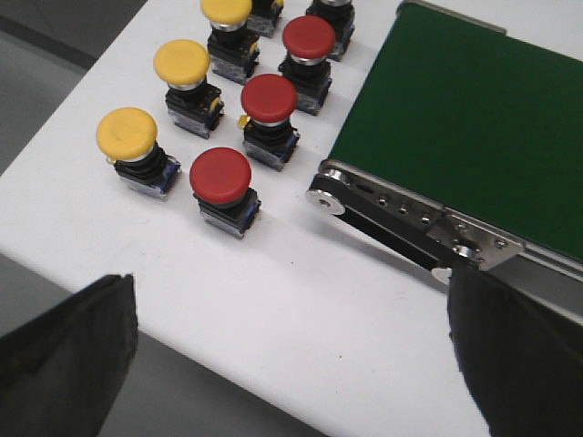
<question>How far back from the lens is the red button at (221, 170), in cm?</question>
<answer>27.3</answer>
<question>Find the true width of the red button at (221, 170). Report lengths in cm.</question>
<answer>3.7</answer>
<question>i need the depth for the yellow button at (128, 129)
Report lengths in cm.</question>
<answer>28.4</answer>
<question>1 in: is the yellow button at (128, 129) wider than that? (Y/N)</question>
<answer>Y</answer>
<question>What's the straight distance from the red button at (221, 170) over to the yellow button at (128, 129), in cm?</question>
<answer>6.6</answer>
